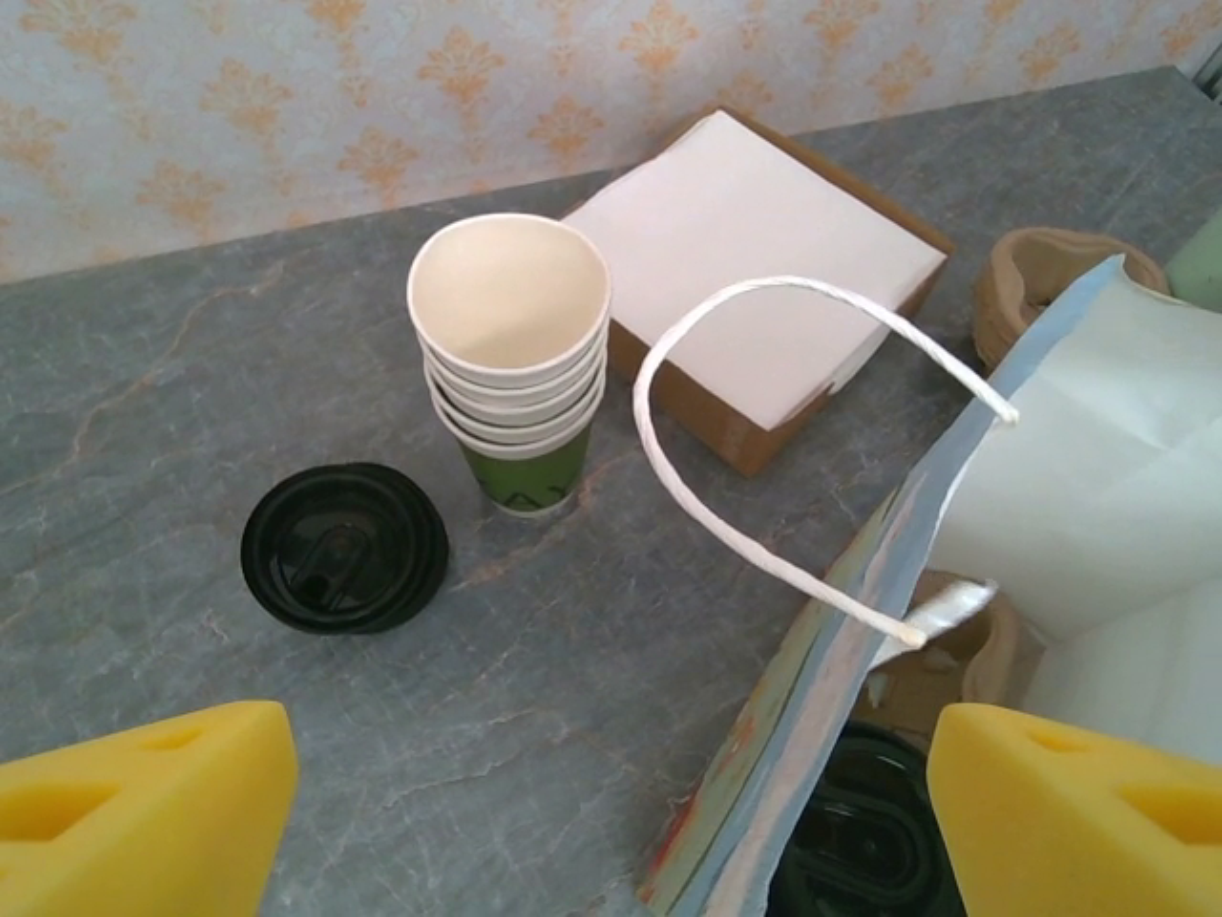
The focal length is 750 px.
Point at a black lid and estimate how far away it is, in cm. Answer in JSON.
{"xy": [346, 549], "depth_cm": 39.6}
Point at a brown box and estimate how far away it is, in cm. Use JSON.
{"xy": [745, 444], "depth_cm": 45.0}
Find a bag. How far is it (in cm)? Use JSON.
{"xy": [1083, 507], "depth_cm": 28.5}
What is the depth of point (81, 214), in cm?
52.7
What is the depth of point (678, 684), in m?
0.41
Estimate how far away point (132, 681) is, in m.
0.41
